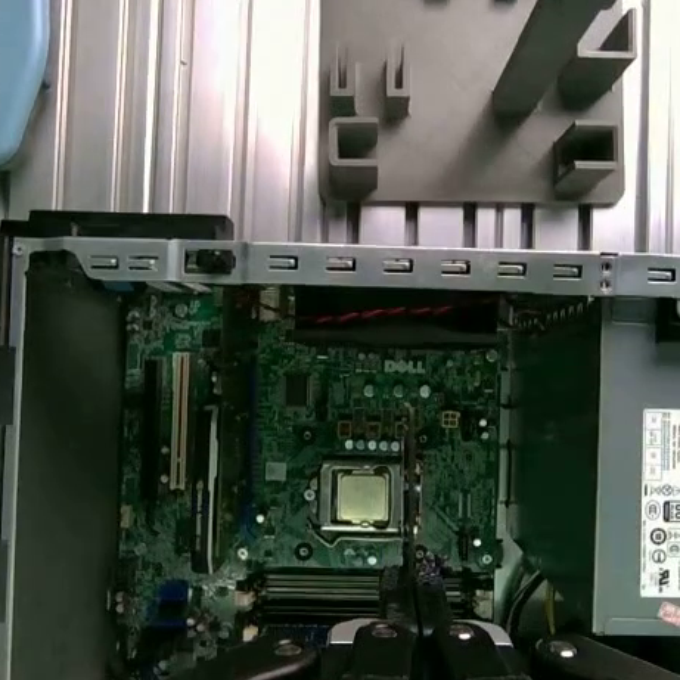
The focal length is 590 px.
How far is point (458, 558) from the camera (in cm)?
38.0
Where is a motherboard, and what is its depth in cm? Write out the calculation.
Location: (266, 478)
Edge pixels: (123, 479), (496, 484)
Size in pixels = sqrt((496 - 123)^2 + (484 - 479)^2) = 373 px
Actual size: about 24.2 cm
Distance = focal length * actual size / size in pixels = 590 * 24.2 / 373 = 38.3 cm
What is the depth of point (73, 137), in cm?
39.5
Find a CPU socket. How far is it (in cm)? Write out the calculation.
Location: (362, 493)
Edge pixels: (360, 460), (360, 533)
Size in pixels = 533 - 460 = 73 px
Actual size: about 4.7 cm
Distance = focal length * actual size / size in pixels = 590 * 4.7 / 73 = 38.0 cm
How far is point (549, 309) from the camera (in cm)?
31.0
